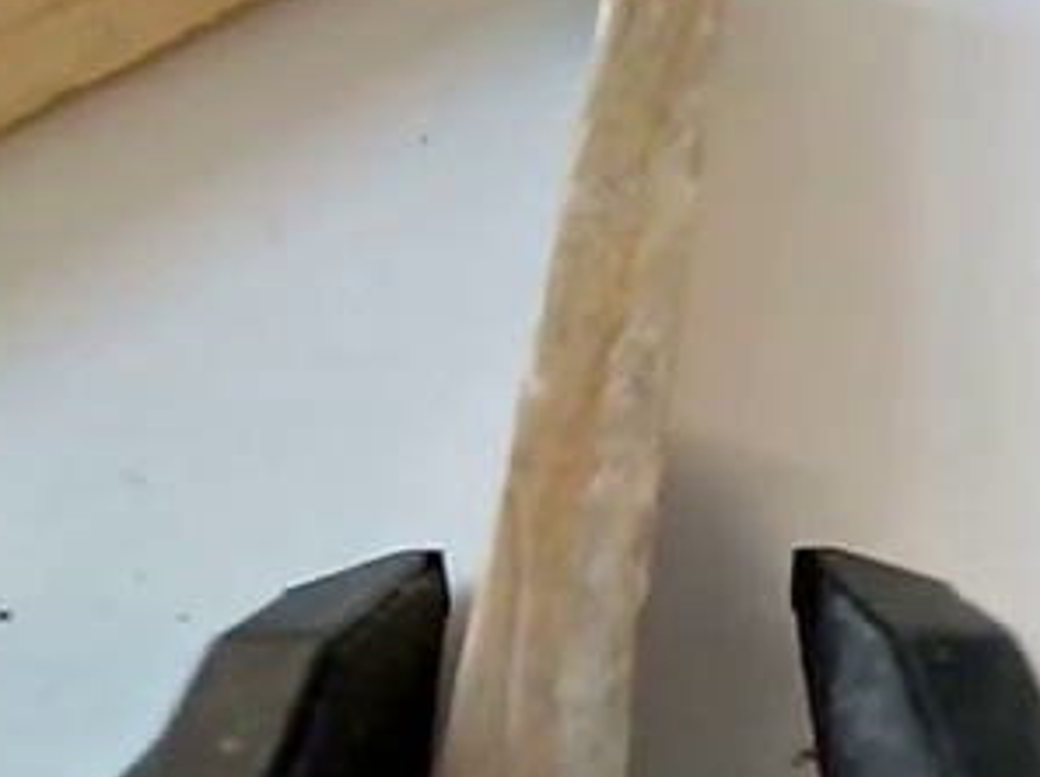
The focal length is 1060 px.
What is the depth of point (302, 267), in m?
0.12
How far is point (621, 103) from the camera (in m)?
0.10
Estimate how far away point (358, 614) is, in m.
0.08
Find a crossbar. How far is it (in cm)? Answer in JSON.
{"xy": [646, 141], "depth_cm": 10.0}
